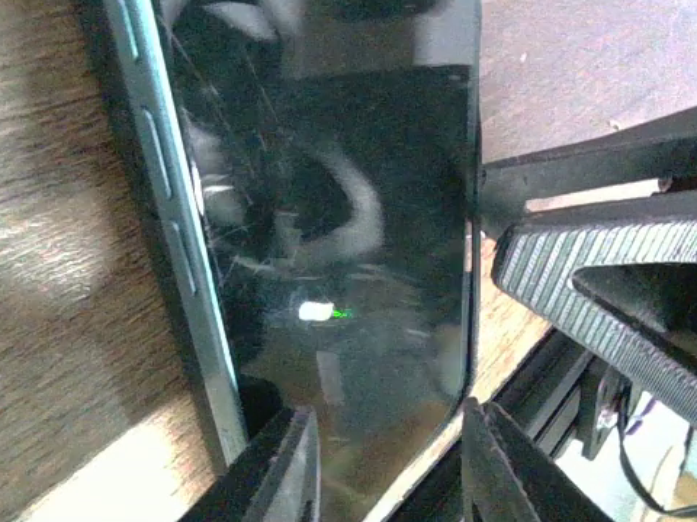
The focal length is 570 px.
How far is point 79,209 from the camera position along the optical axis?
0.083 m

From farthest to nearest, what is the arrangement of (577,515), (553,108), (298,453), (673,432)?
(673,432) > (553,108) > (298,453) > (577,515)

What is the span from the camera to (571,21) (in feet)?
0.572

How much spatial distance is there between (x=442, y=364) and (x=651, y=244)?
6.1 cm

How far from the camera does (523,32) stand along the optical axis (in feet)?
0.510

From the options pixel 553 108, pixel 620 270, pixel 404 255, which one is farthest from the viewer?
pixel 553 108

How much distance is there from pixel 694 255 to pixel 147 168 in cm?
9.7

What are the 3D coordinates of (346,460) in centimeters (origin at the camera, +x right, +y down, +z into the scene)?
(0.0, 4.5, 13.1)

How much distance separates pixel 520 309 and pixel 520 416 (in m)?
0.068

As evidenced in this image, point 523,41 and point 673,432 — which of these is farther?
point 673,432

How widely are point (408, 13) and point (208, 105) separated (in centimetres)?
4.1

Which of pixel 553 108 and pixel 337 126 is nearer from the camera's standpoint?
pixel 337 126

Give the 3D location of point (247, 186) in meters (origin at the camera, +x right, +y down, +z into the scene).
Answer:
(-0.014, -0.011, 0.082)

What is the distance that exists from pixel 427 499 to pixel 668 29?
23.0cm

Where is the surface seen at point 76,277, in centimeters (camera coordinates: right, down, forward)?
(-4.0, 0.2, 8.6)

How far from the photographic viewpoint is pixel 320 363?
0.108m

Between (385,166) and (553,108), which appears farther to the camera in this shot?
(553,108)

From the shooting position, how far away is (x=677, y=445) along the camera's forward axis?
680 mm

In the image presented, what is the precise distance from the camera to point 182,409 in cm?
10.8

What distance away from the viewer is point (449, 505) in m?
0.222

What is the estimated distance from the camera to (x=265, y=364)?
0.319 feet

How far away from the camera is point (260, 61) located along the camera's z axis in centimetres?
7.7

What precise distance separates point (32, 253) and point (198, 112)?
0.100ft
